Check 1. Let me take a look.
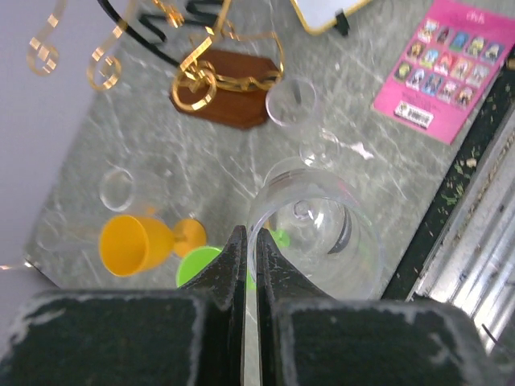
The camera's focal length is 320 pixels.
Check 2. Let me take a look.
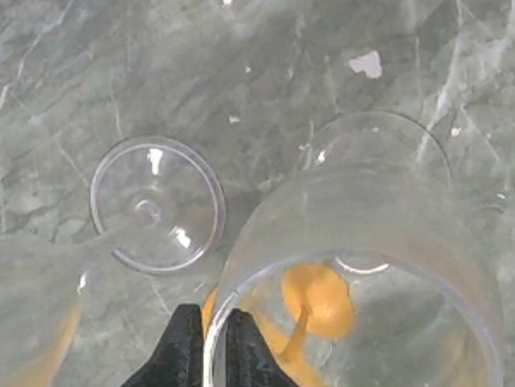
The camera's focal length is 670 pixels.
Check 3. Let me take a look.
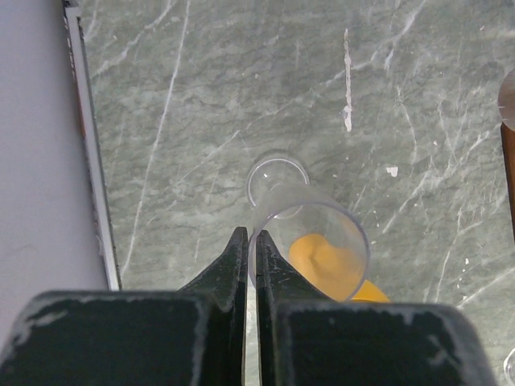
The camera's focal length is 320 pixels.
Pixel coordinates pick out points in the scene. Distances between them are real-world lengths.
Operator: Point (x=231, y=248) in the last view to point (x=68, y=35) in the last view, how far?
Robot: About 0.375 m.
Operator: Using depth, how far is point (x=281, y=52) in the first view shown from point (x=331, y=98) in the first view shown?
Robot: About 0.130 m.
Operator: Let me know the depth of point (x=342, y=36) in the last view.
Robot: About 0.326 m.
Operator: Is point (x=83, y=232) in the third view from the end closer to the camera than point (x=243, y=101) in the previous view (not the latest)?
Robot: No.
